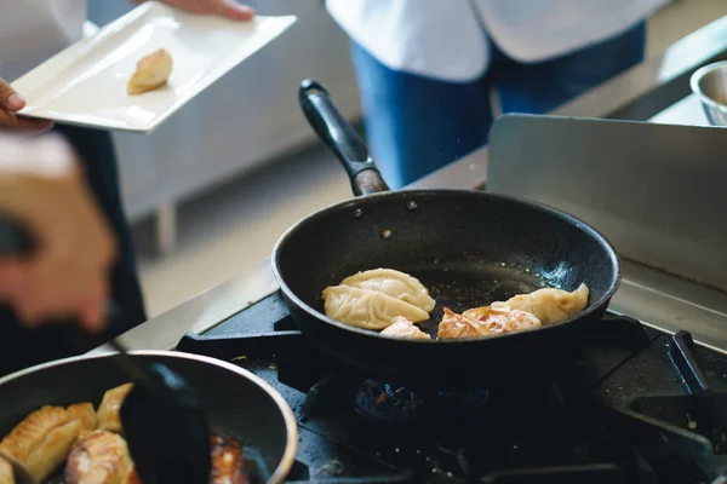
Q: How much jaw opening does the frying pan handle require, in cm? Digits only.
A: 2.8
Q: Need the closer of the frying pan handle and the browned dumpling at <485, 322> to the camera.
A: browned dumpling
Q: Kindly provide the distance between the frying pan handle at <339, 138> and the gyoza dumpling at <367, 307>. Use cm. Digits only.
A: 19.6
